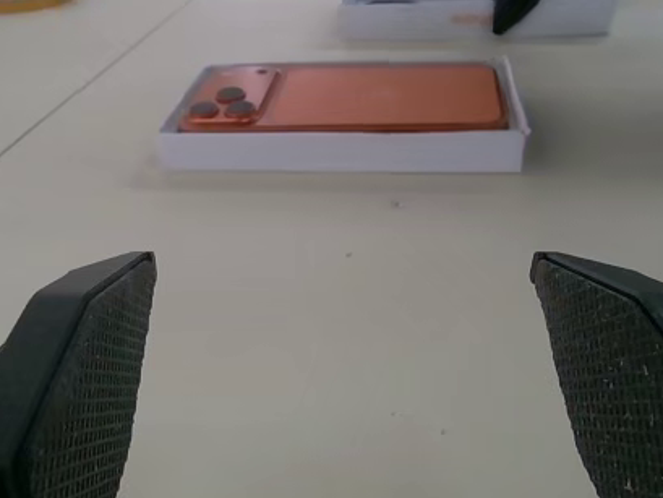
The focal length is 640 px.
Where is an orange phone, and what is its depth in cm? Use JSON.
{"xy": [347, 96], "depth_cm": 32.9}
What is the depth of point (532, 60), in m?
0.395
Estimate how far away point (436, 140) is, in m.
0.289
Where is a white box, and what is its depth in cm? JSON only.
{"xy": [464, 150], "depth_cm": 28.9}
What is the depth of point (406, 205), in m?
0.277
